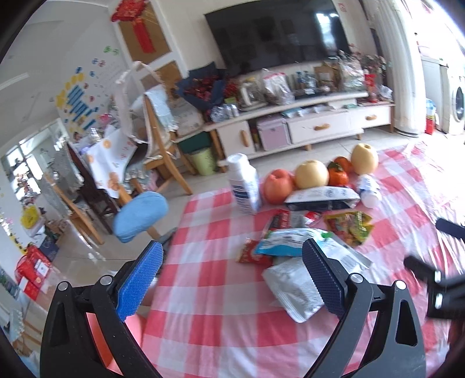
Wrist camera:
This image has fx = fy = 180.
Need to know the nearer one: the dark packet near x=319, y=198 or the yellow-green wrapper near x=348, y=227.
the yellow-green wrapper
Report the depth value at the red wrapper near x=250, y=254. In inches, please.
12 inches
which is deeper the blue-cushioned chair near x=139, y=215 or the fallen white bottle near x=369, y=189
the blue-cushioned chair
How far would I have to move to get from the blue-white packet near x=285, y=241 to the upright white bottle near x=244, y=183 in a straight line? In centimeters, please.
15 centimeters
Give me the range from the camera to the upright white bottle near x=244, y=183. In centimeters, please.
35 centimeters
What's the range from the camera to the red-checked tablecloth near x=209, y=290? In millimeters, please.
280 millimeters
